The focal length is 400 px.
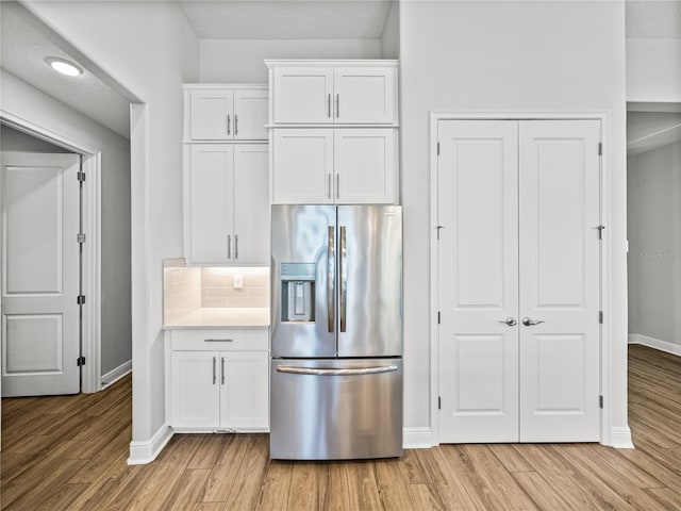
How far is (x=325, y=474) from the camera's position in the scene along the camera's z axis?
249 centimetres

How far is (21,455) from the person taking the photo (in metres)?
2.73

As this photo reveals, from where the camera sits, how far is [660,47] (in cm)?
343

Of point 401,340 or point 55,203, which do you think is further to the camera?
point 55,203

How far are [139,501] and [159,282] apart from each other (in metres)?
1.34

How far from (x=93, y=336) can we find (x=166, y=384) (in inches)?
61.9

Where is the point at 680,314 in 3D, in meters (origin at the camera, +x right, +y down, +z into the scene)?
(4.42, 0.77, 5.20)

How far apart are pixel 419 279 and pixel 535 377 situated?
1.08m

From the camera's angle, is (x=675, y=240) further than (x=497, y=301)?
Yes

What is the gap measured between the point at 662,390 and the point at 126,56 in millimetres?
5344

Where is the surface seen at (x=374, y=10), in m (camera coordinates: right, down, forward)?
(0.27, -1.97, 3.20)

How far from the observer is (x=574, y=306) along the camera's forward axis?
284 cm

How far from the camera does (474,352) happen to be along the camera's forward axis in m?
2.84

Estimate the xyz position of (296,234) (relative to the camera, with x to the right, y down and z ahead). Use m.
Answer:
(-0.29, -0.14, 2.60)

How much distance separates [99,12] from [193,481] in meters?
2.75

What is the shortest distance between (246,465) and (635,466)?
98.2 inches

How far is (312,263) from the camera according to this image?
8.55 feet

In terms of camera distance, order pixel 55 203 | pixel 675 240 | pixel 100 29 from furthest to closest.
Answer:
pixel 675 240 → pixel 55 203 → pixel 100 29

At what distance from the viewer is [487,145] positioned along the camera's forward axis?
9.29 feet

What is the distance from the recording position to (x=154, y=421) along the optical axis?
2.75 metres

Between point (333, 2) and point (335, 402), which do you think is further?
point (333, 2)

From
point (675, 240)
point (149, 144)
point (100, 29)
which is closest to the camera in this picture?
point (100, 29)

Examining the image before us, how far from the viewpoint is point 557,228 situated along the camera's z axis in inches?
112
